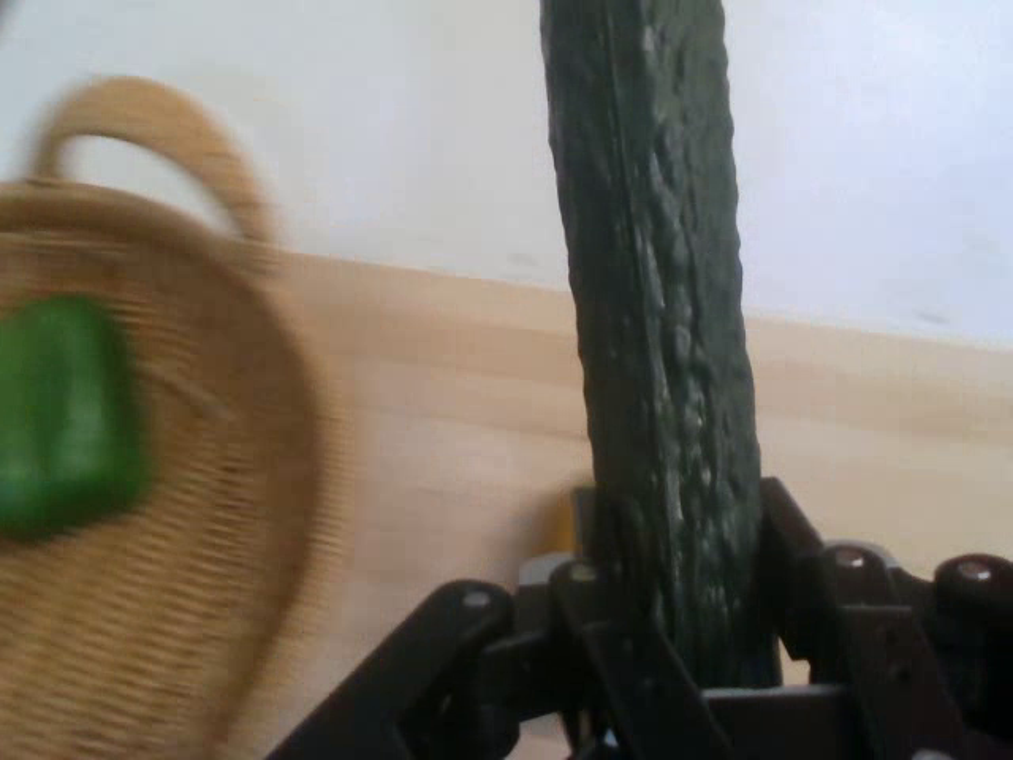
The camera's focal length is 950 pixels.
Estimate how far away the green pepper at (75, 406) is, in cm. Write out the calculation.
Actual size ≈ 8.6 cm
Opposite edges: (75, 296), (75, 526)
Size in the image = 526 - 296 = 230 px
Distance from the camera = focal length * actual size / size in the image = 950 * 8.6 / 230 = 35.5 cm
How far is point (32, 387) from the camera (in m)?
0.34
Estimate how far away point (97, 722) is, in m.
0.34
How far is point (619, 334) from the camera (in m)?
0.15
